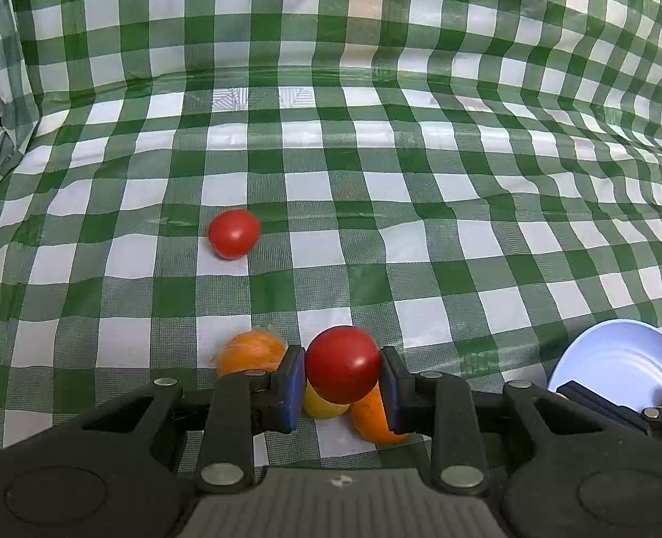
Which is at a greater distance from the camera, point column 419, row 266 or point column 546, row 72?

point column 546, row 72

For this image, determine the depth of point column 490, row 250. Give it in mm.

236mm

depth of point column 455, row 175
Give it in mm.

271mm

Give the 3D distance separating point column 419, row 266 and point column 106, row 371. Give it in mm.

187mm

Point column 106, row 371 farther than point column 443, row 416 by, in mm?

92mm

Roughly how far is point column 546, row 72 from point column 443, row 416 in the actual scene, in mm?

393mm

